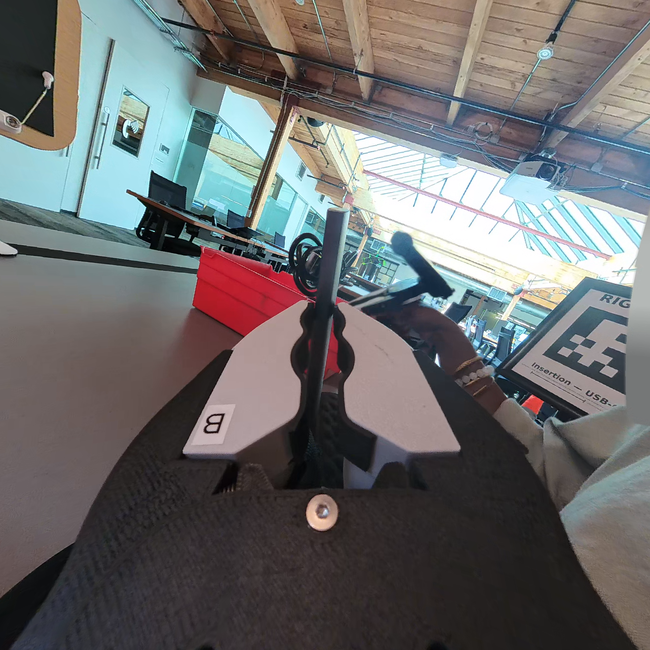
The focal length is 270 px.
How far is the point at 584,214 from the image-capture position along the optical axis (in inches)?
173.78

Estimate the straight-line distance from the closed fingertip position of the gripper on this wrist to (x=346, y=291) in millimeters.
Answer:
1372

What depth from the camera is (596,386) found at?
53.2 cm

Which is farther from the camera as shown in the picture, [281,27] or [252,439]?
[281,27]

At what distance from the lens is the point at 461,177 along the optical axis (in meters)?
4.966

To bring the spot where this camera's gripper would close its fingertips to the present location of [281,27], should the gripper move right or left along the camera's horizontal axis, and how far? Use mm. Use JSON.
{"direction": "left", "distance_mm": 561}

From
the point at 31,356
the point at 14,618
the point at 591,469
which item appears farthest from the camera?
the point at 591,469

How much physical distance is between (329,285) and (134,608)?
0.111 metres

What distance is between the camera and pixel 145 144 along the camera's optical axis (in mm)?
4462

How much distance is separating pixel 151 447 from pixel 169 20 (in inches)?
234.54

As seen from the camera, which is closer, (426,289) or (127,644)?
(127,644)

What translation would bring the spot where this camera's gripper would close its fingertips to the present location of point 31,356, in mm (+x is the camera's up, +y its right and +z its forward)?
(-29, -229, 58)

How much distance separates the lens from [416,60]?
10.704ft

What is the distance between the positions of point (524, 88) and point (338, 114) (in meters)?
2.398

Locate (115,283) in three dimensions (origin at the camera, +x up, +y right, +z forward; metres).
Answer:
(0.064, -0.326, 0.425)

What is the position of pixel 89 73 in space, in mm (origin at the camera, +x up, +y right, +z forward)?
(3243, -3034, 3514)

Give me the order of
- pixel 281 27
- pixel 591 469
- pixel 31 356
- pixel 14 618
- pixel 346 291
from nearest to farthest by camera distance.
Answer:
pixel 14 618 < pixel 31 356 < pixel 591 469 < pixel 346 291 < pixel 281 27

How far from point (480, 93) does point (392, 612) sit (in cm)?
474.3

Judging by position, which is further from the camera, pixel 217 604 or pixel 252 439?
pixel 252 439

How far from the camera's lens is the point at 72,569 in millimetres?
46

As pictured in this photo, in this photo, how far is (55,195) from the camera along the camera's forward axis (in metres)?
3.745

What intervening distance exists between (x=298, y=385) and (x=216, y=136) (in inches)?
247.34

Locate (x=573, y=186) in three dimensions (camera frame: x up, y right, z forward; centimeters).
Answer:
(173.8, 311.3, 341.0)

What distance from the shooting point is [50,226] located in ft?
10.135

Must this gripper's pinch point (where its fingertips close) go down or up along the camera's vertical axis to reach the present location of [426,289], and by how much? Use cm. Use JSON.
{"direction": "up", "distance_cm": 5.0}

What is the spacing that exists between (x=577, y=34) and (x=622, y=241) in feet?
11.761

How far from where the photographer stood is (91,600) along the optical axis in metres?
0.040
